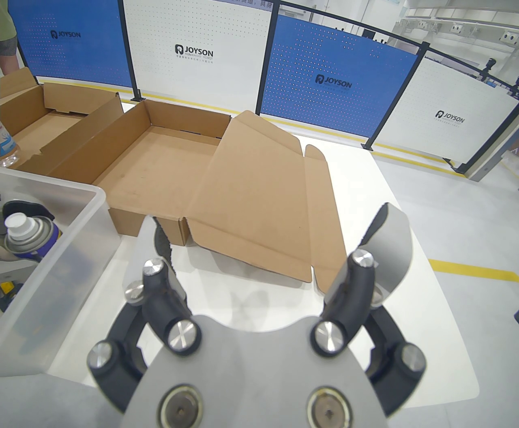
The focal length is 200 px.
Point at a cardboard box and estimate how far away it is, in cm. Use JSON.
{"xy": [238, 186], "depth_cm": 32.3}
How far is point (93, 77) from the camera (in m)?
2.213
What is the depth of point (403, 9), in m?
2.424
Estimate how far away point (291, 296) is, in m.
0.272
